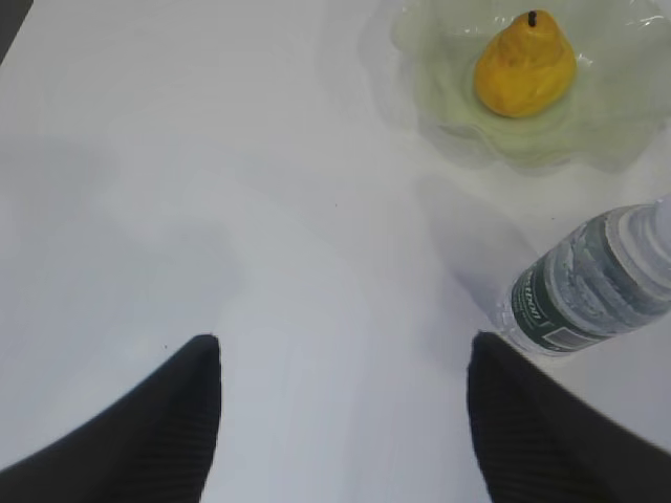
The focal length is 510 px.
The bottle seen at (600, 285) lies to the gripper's right.
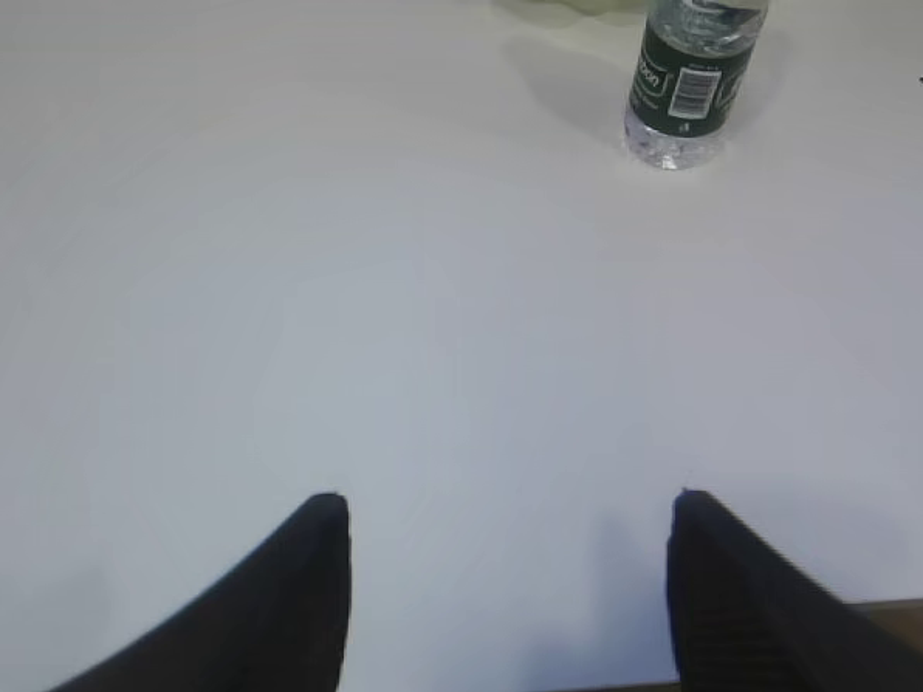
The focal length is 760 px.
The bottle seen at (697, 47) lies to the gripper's right.
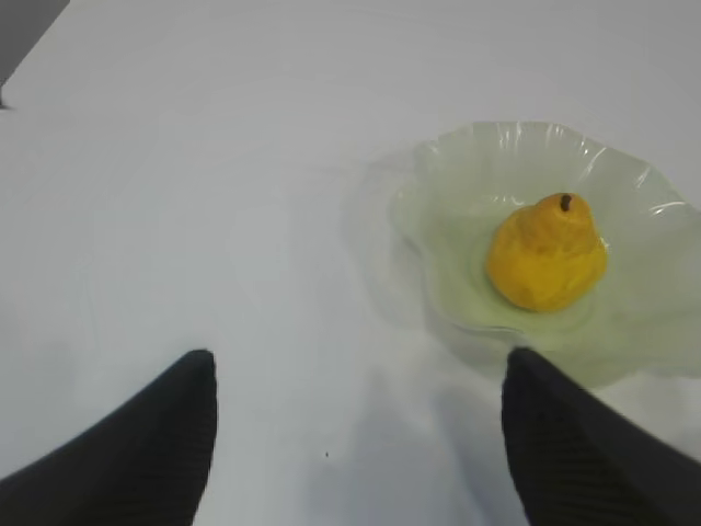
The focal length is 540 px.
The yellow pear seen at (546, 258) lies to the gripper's right.
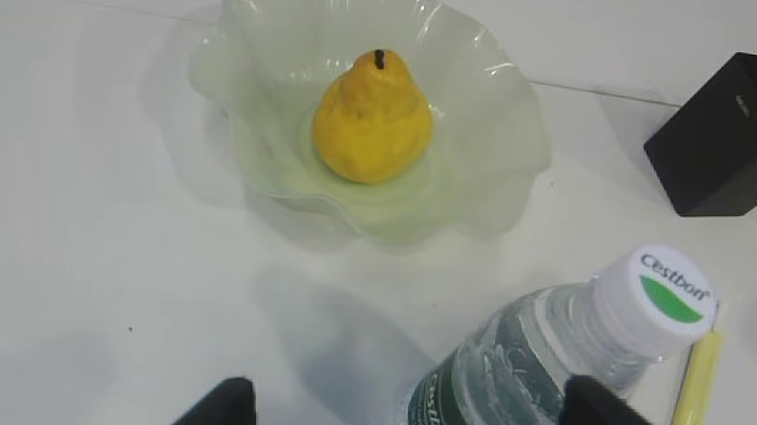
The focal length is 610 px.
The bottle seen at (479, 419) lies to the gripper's right.
